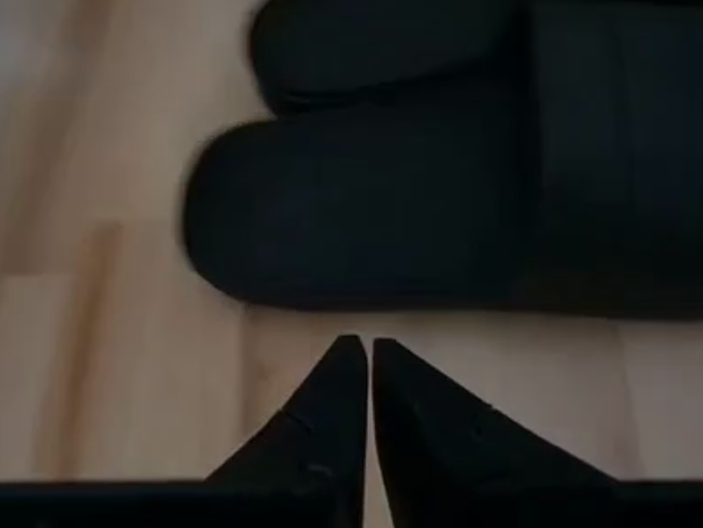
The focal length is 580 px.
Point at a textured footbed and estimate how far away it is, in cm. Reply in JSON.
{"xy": [359, 209], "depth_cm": 22.1}
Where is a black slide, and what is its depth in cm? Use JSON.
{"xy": [628, 173], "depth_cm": 16.9}
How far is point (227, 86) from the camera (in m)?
0.304
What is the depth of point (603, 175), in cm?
16.9
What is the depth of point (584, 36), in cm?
18.8
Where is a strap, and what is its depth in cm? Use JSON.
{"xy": [669, 173], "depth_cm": 16.8}
